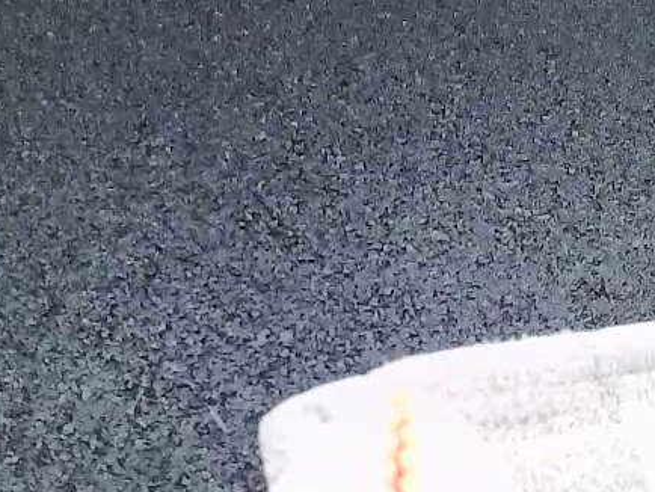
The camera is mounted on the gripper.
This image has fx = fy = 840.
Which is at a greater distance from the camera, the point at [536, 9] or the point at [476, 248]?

The point at [536, 9]

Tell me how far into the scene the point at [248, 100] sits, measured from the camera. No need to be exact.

0.21 m

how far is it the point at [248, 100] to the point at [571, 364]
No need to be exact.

0.11 m

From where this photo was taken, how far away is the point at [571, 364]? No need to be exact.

0.15 m

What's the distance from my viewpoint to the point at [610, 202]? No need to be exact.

0.20 m

